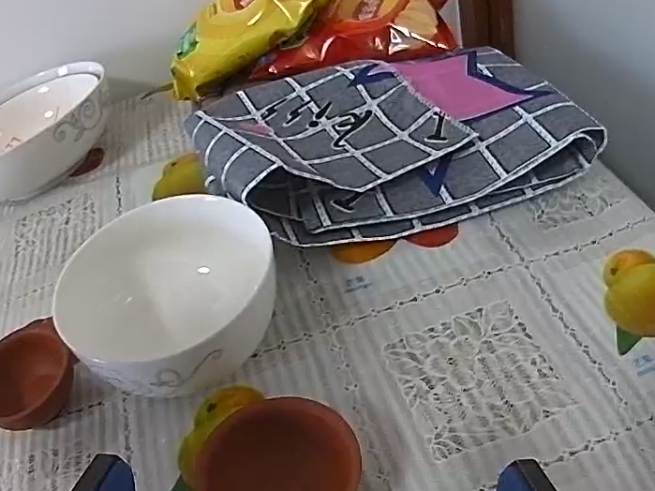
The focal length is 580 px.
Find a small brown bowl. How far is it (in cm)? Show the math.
Position in the image: (279, 468)
Endpoints: (195, 472), (361, 472)
Size in the image = 361 - 195 = 166 px
Physical size ≈ 7.1 cm
Depth = focal length * physical size / size in the image = 580 * 7.1 / 166 = 24.8 cm
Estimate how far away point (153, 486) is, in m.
0.274
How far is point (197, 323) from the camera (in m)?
0.331
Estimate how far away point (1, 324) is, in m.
0.378
